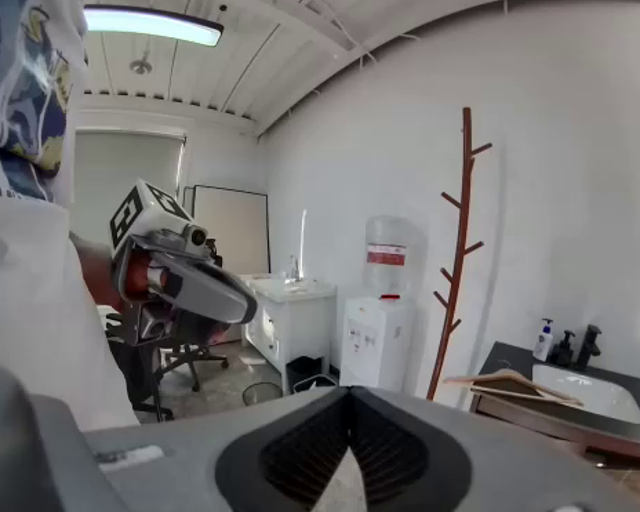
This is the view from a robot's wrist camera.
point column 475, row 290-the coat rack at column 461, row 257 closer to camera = The coat rack at column 461, row 257.
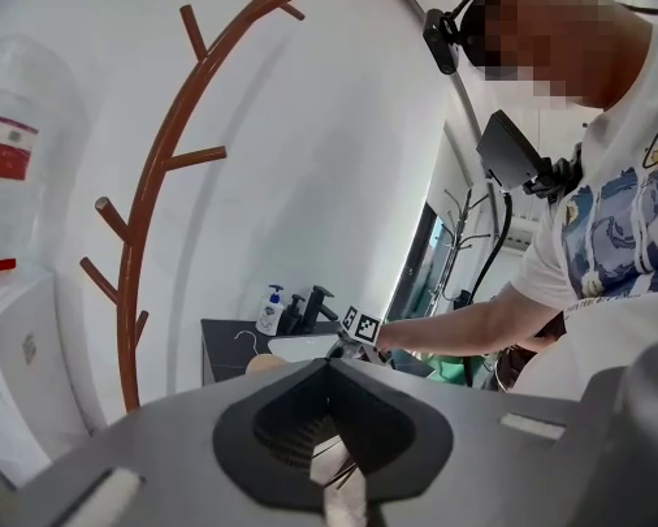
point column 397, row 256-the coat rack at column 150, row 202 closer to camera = The coat rack at column 150, row 202.
